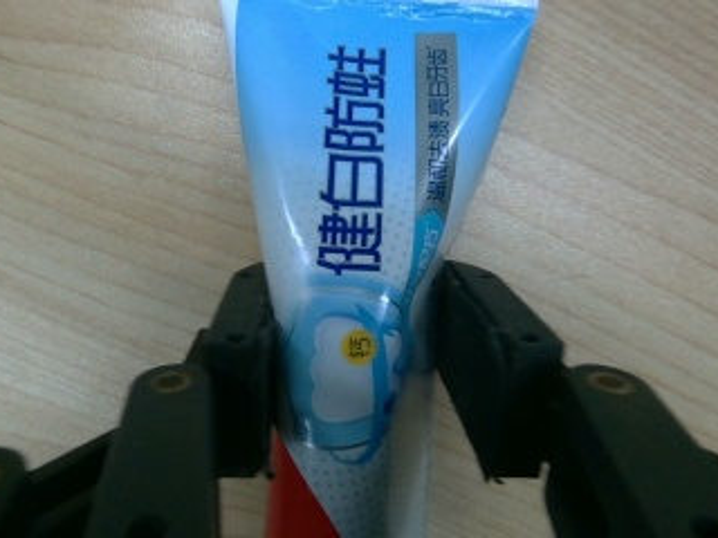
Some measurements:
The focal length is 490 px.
[request] Range to the surface at (328, 198)? I need it in cm.
[reply] 7.5 centimetres
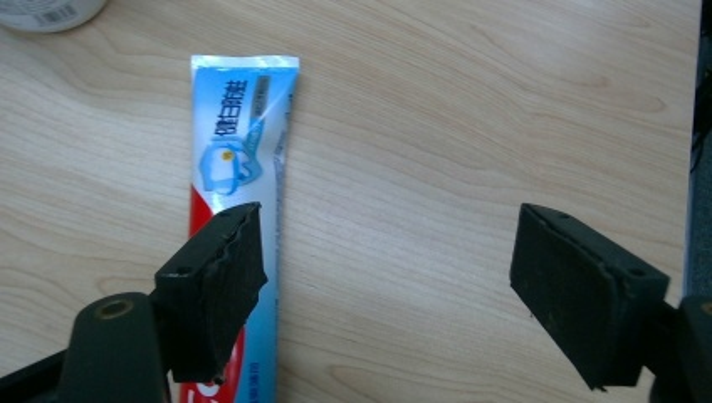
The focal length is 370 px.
[request] Range to the surface at (687, 227)? I need it in cm.
[reply] 22.6 centimetres
